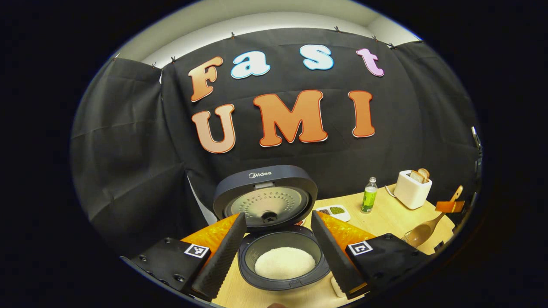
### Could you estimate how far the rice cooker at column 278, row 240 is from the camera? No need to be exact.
~35 centimetres.

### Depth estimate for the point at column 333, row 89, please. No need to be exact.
~61 centimetres.

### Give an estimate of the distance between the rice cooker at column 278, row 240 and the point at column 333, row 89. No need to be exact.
~81 centimetres.

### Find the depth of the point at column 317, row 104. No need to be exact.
~65 centimetres.

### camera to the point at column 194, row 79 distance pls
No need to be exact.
~71 centimetres.

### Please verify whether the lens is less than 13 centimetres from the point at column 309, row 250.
Nope.

